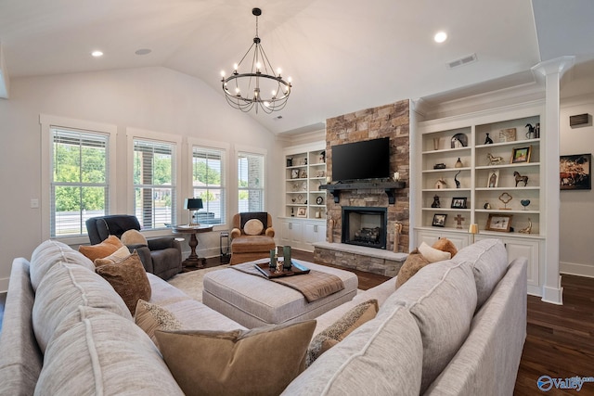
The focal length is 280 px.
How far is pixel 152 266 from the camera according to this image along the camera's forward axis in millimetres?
3799

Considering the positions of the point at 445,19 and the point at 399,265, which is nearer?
the point at 445,19

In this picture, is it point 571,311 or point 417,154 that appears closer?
point 571,311

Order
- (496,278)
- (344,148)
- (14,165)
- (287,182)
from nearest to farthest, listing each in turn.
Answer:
(496,278), (14,165), (344,148), (287,182)

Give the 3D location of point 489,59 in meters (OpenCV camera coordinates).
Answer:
(2.52, -1.81, 3.67)

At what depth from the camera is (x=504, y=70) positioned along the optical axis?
3.70 metres

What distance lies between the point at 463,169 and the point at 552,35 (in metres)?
2.02

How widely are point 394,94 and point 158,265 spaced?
4.52 metres

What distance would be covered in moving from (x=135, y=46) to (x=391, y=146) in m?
4.21

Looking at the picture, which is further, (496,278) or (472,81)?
(472,81)

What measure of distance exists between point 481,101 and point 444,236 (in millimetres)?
2202

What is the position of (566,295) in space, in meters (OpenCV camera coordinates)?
(3.42, 1.24, 3.56)

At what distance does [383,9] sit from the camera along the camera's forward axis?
3428 mm

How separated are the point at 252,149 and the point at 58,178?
3.58m

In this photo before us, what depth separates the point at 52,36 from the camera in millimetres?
3072

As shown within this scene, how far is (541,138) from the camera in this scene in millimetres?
3752

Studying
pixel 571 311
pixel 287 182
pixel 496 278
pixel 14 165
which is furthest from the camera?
pixel 287 182

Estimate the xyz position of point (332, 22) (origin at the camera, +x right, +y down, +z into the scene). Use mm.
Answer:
(484, -2378, 3805)

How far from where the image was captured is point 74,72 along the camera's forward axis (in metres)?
4.25

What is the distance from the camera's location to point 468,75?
13.0 feet

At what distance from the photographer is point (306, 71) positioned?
4.88m

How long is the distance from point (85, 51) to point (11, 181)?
2038 millimetres

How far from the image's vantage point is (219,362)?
30.7 inches
